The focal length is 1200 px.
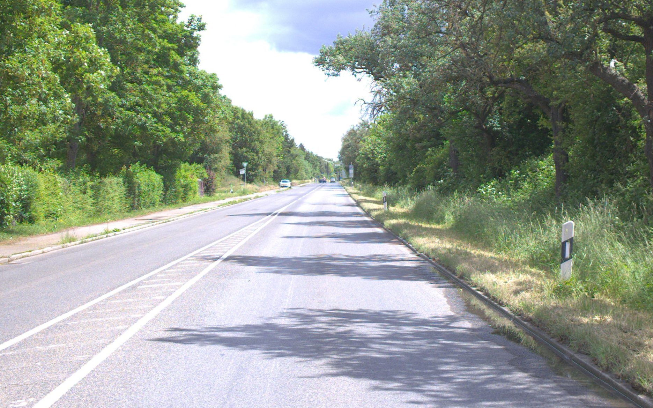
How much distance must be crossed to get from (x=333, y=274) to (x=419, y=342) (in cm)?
840

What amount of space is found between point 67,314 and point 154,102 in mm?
43282

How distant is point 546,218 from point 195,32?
1564 inches

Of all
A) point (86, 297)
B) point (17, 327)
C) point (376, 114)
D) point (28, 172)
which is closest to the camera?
point (17, 327)

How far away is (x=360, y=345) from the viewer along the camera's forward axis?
11.4 m

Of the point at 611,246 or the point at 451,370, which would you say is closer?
the point at 451,370

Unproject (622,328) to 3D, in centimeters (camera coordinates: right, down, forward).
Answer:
(267, 112, 1082)

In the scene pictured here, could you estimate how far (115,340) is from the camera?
11.7 m

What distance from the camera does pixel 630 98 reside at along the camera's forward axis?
27.8m

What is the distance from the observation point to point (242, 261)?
900 inches

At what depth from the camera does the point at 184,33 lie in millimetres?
63846

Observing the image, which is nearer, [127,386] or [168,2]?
[127,386]

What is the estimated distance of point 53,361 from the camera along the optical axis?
33.5 ft

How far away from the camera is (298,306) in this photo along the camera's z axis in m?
14.7

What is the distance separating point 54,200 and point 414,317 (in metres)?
32.6

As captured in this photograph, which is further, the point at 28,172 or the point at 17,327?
the point at 28,172

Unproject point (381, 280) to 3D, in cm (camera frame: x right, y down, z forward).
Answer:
(87, 120, 1884)

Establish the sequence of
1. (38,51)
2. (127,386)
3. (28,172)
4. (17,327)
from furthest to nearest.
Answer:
(28,172) > (38,51) > (17,327) > (127,386)

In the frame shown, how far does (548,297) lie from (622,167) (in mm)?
15128

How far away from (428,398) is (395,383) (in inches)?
31.6

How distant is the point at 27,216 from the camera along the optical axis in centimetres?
4140

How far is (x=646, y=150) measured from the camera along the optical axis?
27.5 m

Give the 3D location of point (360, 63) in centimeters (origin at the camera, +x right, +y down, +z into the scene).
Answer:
(160, -649, 5559)
